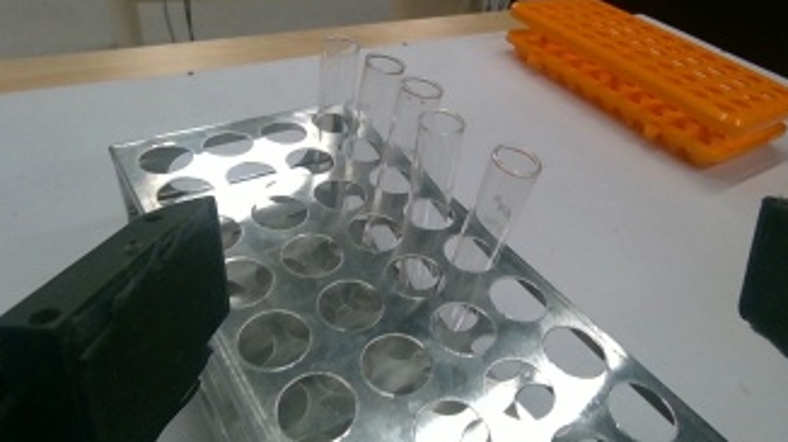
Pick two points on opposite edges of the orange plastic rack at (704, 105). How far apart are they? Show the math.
Physical span: about 23.8 cm
Opposite edges: (518, 19), (771, 139)
Apparent span = sqrt((771 - 518)^2 + (139 - 19)^2) = 280 px
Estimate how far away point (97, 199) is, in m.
0.275
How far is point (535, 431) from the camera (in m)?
0.132
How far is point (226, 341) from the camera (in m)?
0.138
